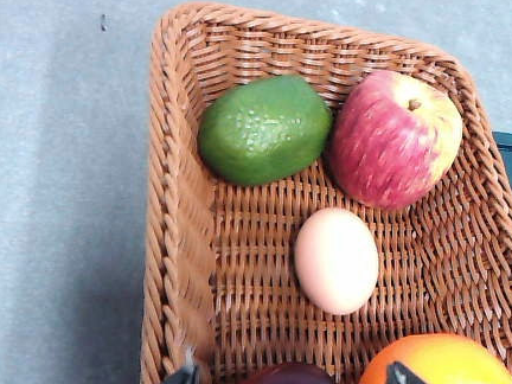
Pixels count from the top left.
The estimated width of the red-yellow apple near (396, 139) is 6.7 cm.
